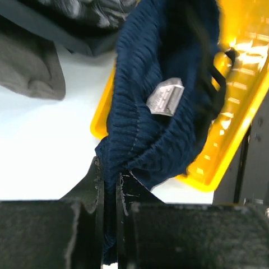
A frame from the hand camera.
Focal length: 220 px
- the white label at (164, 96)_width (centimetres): 1.8
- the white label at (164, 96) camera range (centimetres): 14.0
